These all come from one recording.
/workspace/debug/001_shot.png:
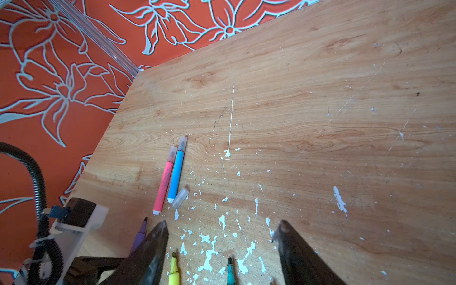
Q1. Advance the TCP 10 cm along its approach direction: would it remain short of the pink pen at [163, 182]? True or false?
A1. True.

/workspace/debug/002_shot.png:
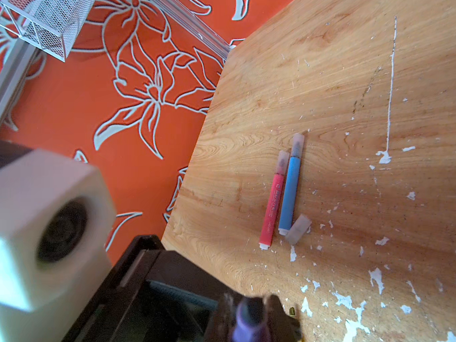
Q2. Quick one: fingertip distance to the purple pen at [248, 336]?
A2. I'd put it at 2.6 cm.

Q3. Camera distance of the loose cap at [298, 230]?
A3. 27.1 cm.

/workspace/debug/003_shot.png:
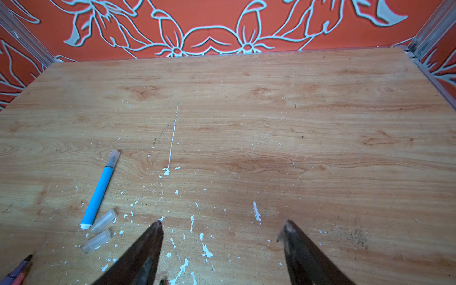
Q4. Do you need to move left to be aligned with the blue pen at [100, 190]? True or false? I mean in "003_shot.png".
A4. True.

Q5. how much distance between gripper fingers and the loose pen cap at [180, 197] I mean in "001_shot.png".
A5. The fingertips are 22.2 cm from the loose pen cap at [180, 197].

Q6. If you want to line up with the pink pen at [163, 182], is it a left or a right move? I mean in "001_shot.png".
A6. I'd say left.

